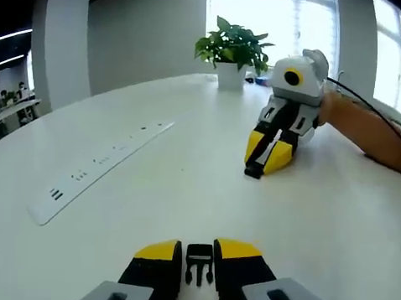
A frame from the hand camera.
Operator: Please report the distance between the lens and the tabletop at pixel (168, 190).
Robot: Around 183 millimetres.
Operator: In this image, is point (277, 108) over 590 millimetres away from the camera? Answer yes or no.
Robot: no
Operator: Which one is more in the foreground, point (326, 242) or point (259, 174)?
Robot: Point (326, 242) is in front.
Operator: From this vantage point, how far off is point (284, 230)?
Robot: I'd estimate 137 millimetres.
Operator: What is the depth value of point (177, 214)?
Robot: Around 155 millimetres.
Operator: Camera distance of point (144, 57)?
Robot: Depth: 2246 millimetres.
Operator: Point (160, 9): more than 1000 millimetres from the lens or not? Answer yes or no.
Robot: yes
